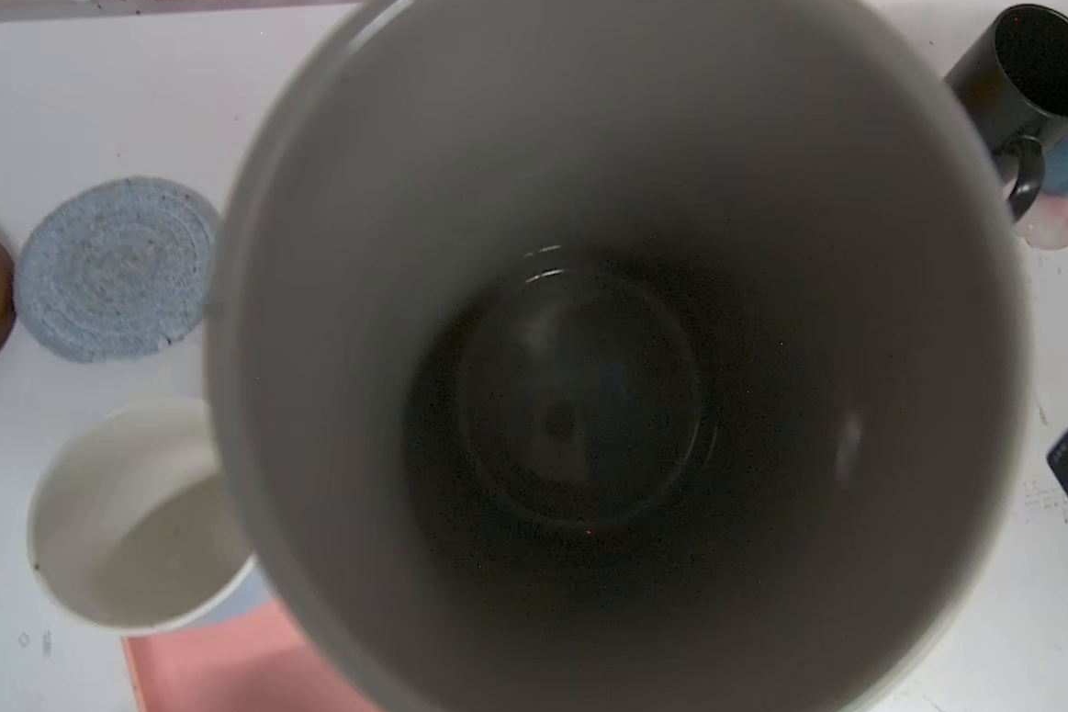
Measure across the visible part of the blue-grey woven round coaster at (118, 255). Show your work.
Physical span ≈ 10.5 cm
Opposite edges: (97, 360), (129, 178)
Span in the image = sqrt((129 - 97)^2 + (360 - 178)^2) = 185 px
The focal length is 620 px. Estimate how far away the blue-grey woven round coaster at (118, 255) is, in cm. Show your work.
Distance = focal length * physical span / span in the image = 620 * 10.5 / 185 = 35.2 cm
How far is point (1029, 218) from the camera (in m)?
0.475
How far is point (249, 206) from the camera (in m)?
0.060
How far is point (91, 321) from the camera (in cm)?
34.3
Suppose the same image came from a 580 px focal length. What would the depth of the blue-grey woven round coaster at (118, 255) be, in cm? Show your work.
Distance = focal length * physical span / span in the image = 580 * 10.5 / 185 = 32.9 cm
